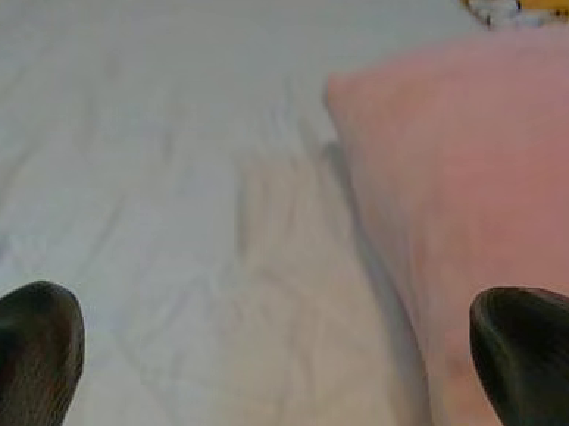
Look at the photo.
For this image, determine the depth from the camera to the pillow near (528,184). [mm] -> 264mm
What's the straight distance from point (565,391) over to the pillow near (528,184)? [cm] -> 20cm
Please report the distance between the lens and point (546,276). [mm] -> 223mm
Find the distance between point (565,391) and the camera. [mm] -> 78mm
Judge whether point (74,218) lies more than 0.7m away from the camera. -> No
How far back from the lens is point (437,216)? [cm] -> 28cm
